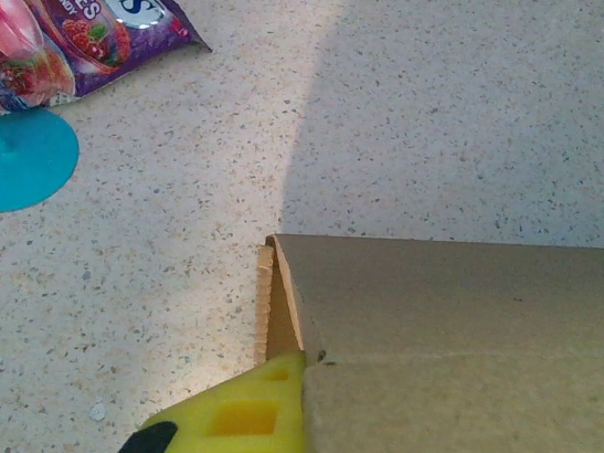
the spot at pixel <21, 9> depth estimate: 27.3 cm.
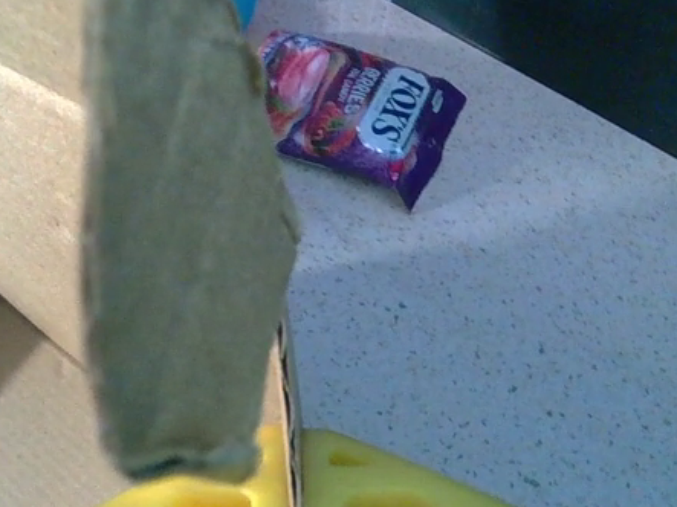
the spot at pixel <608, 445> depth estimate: 30.6 cm.
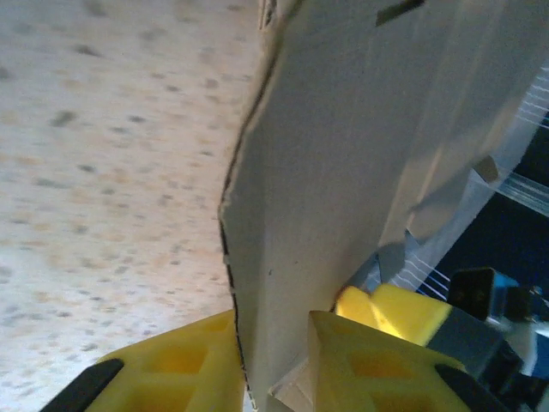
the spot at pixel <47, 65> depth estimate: 6.1 cm.
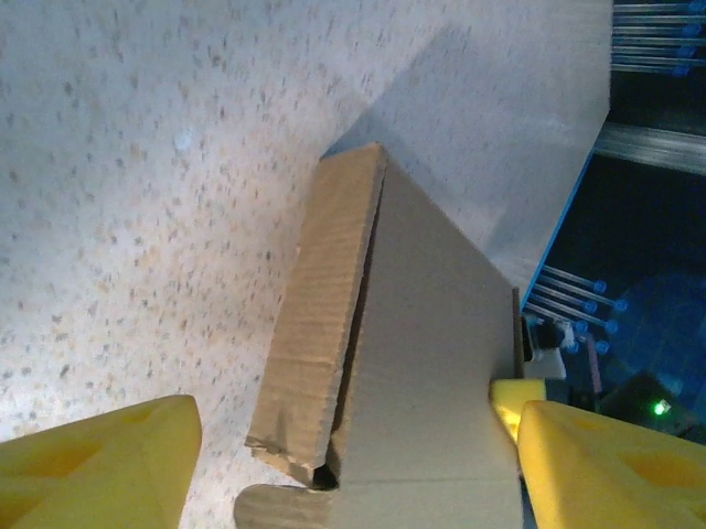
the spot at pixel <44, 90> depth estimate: 12.2 cm.
